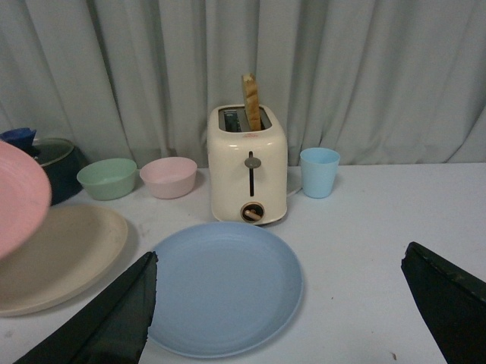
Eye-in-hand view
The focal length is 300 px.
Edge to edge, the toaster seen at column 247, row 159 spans 124 millimeters.
